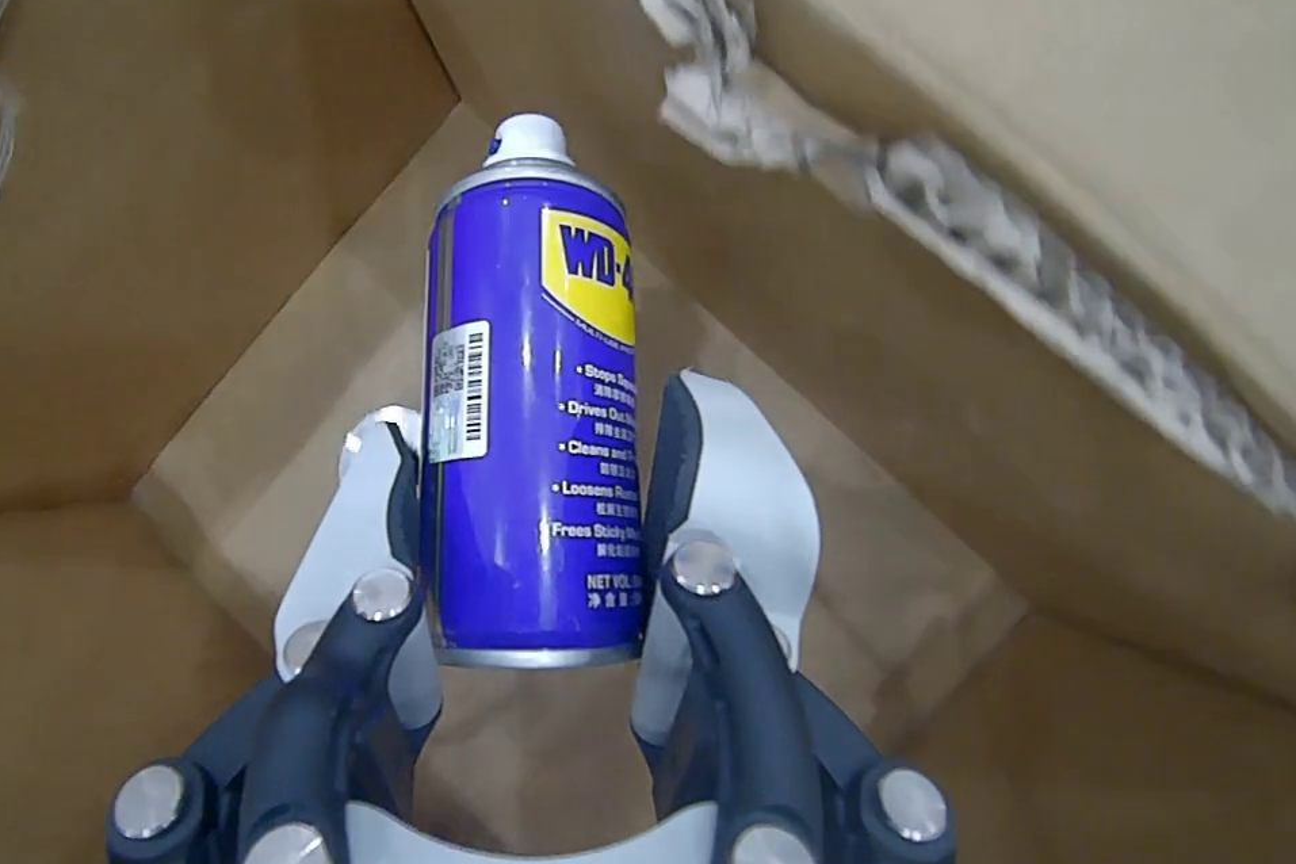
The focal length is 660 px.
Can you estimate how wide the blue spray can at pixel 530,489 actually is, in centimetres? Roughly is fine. Close to 4 centimetres.
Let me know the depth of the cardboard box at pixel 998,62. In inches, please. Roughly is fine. It's about 3 inches away.
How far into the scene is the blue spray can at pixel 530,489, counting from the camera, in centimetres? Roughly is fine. Roughly 10 centimetres from the viewpoint.
